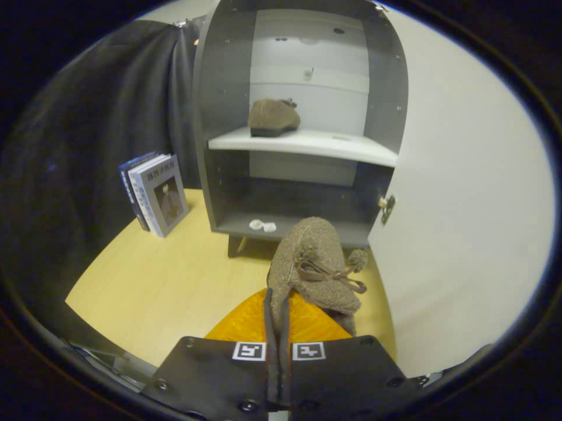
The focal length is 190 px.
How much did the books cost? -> The photo doesn't show what the books cost, so I can't tell.
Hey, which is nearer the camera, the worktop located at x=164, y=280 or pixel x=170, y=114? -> The worktop located at x=164, y=280.
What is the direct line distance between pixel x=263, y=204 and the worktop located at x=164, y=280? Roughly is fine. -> 331 millimeters.
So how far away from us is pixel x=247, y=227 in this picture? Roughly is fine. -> 388 millimeters.
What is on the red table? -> The table is light wood, not red; books and a cabinet are on it.
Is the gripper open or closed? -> Closed, pinching a brown fuzzy item.
